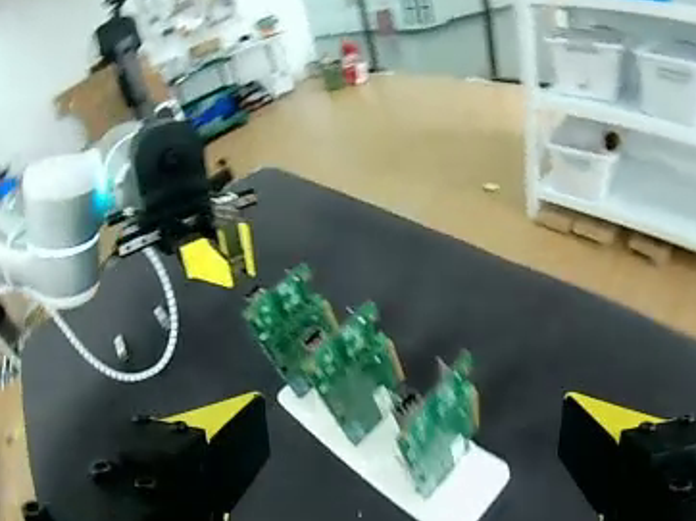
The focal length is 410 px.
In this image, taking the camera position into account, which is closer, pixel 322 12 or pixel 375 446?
pixel 375 446

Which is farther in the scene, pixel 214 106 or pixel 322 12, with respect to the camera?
pixel 322 12

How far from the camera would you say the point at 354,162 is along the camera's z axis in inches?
98.09

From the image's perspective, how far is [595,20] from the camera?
1.273 metres

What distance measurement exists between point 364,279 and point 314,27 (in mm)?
4809

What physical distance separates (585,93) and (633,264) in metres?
0.686

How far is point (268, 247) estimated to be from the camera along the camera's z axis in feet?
2.064

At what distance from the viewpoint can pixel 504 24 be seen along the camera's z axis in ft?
9.017

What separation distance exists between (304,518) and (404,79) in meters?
3.988

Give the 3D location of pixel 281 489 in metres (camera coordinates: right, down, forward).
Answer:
(-0.069, 0.205, 0.325)

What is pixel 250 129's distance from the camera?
3.626 metres

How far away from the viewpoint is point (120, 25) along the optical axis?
1694 millimetres

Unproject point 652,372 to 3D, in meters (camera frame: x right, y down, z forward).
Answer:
(0.280, 0.109, 0.292)

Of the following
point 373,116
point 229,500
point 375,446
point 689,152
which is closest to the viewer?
point 229,500

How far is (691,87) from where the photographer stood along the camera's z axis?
0.824 meters

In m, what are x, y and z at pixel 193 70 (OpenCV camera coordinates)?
(-1.623, -1.847, 3.535)

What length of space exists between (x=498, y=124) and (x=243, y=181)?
7.113ft

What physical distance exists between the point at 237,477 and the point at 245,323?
17.08 inches

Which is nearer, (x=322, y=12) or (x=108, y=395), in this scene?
(x=108, y=395)

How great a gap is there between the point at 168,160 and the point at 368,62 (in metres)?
4.432

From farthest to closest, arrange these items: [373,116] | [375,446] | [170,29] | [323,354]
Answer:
1. [170,29]
2. [373,116]
3. [375,446]
4. [323,354]

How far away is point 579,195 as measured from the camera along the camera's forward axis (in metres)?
1.404

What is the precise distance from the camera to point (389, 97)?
3.381 m
